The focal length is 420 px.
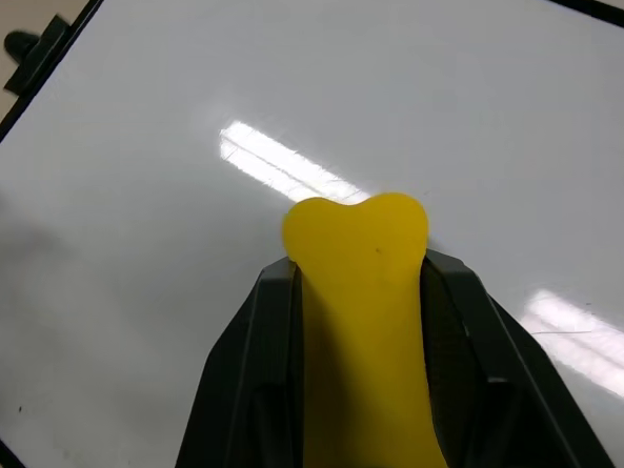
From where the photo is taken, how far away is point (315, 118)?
0.126 m

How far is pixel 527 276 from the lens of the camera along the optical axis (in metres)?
0.106

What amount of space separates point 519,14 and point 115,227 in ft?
0.456

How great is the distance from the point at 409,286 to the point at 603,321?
5.4cm

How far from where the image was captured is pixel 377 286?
0.288ft

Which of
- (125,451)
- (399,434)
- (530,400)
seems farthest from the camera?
(125,451)

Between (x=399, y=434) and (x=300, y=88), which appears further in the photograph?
(x=300, y=88)

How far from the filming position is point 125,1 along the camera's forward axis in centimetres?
14.5

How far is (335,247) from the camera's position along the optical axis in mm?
91

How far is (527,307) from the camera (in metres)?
0.105

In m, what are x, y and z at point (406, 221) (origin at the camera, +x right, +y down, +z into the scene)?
(0.021, -0.003, 0.090)

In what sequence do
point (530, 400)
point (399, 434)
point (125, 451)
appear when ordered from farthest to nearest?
point (125, 451)
point (399, 434)
point (530, 400)

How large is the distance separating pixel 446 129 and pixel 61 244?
0.409ft

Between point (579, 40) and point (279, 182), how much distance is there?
0.094 meters

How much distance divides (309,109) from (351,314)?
6.9 centimetres

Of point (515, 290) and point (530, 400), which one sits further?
point (515, 290)

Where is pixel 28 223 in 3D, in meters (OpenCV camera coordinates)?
(-0.093, -0.003, 0.136)

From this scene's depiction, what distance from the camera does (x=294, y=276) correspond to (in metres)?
0.085

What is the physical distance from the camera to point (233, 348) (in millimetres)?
68

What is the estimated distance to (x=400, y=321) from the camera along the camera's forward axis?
0.086 meters

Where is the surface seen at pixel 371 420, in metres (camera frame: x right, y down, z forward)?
(0.012, 0.037, 0.082)

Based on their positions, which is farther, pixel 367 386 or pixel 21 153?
pixel 21 153

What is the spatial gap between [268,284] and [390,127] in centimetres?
6.5
